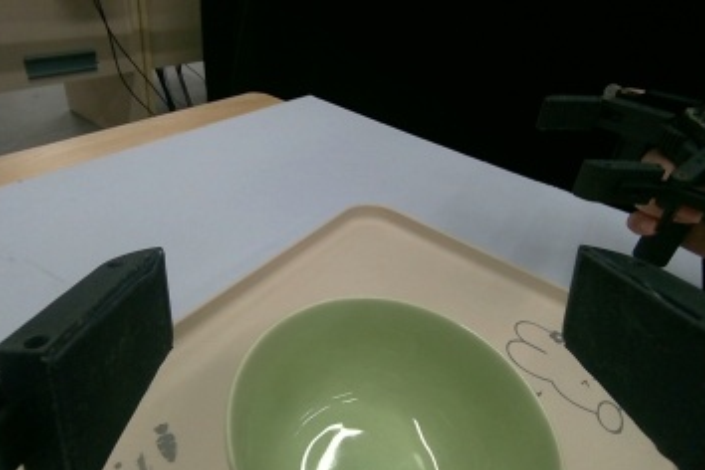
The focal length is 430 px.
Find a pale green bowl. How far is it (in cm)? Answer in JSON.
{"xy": [377, 395], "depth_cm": 21.5}
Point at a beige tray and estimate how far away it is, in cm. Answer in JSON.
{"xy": [375, 253], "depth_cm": 34.1}
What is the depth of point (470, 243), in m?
0.348
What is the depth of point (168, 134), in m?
0.501
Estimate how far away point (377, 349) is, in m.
0.211
